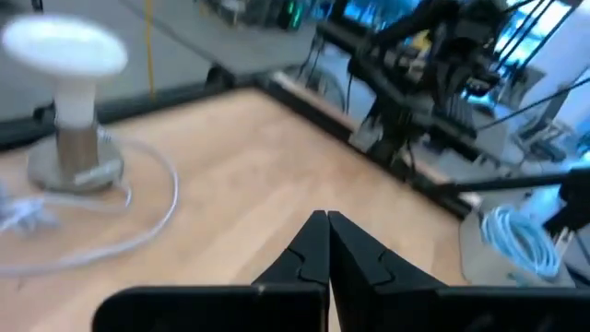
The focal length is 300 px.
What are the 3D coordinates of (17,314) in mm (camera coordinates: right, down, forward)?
(-233, 121, 247)

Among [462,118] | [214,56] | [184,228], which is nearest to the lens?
[184,228]

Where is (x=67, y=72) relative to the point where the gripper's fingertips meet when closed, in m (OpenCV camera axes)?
(-0.209, -0.103, 0.146)

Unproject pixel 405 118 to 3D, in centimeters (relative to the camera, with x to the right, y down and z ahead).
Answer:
(23.0, -10.8, 63.3)

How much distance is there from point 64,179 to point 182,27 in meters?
3.352

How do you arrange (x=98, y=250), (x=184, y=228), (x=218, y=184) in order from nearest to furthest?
(x=98, y=250)
(x=184, y=228)
(x=218, y=184)

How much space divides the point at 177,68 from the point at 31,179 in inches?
95.18

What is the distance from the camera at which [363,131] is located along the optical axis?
71.9 cm

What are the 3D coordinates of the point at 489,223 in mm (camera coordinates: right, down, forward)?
(340, 96, 522)

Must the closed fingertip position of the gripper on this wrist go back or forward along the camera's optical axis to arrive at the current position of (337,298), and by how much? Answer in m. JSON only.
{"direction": "back", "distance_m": 0.021}

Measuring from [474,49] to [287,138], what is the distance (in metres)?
0.376

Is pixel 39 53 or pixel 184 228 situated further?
pixel 184 228

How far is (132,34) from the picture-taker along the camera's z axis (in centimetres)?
261.2

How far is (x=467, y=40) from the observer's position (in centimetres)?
50.2

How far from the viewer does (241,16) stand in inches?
155.25

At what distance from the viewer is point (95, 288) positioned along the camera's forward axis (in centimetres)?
28.3

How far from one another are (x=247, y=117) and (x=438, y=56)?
1.265 ft

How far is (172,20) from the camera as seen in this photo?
321.5 cm

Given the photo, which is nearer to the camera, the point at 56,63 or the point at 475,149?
the point at 56,63

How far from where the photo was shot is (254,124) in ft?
2.075

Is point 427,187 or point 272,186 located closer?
point 272,186

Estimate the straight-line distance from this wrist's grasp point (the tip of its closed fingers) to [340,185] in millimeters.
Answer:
473

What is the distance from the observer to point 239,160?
0.519m

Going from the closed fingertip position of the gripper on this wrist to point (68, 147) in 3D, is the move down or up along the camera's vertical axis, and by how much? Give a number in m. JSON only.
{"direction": "up", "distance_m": 0.044}

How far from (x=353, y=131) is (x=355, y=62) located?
18.1 cm

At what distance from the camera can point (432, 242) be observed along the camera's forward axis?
550 mm

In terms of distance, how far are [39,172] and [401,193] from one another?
0.604 meters
